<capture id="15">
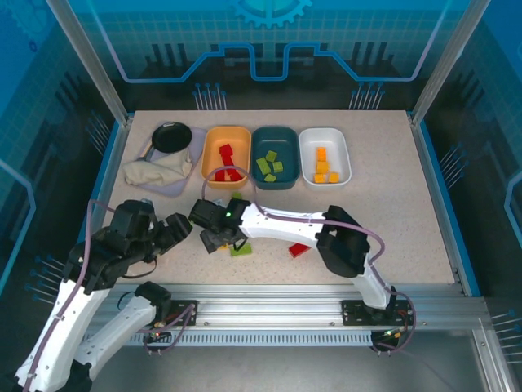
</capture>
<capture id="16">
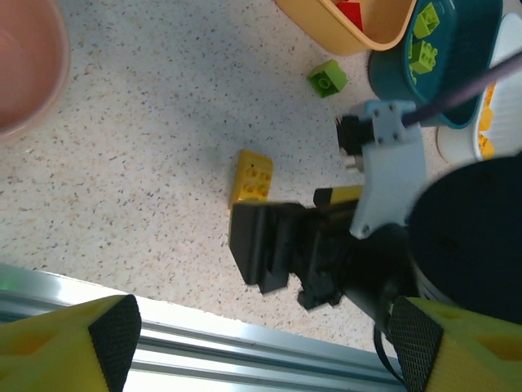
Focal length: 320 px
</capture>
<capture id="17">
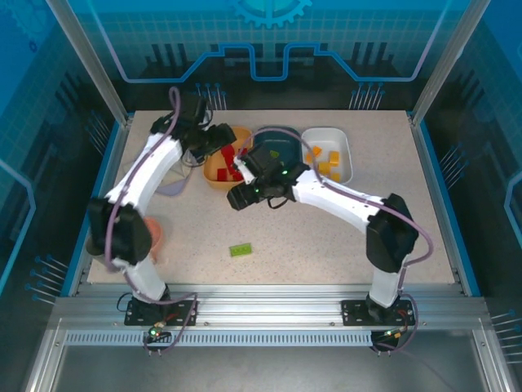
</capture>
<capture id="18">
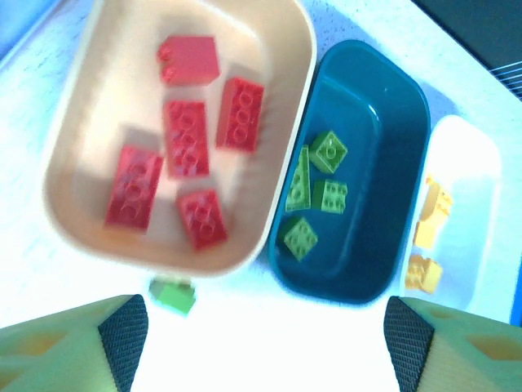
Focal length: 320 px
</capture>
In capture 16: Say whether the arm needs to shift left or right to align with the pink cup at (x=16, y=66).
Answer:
The answer is left.
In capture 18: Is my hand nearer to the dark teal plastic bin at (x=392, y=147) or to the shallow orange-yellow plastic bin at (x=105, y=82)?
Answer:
That would be the shallow orange-yellow plastic bin.
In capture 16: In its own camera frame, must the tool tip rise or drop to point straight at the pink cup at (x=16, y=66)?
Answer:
Should be up.
